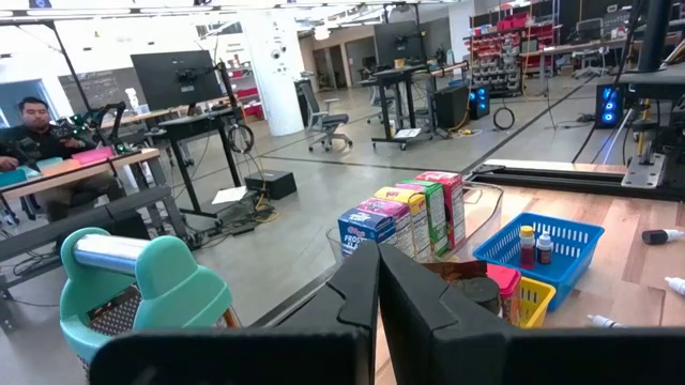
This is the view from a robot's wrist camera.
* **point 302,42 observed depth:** 4.71 m
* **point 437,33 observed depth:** 4.32 m
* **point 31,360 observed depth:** 1.55 m
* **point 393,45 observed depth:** 3.47 m
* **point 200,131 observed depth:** 2.32 m
